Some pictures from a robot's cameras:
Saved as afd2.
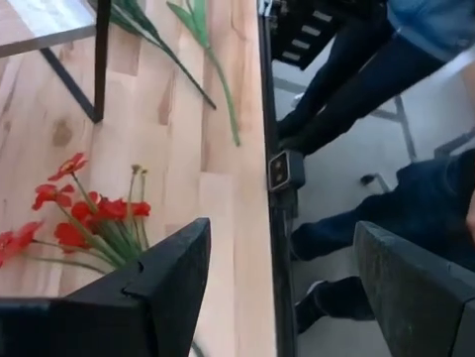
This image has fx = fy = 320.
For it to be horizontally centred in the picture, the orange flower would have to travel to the right.
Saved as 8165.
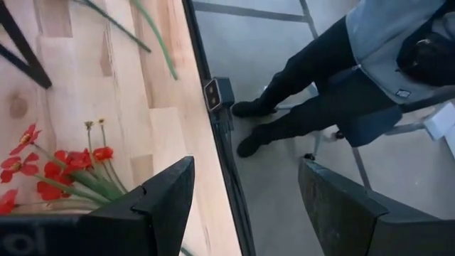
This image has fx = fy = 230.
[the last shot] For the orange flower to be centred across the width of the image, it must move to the right.
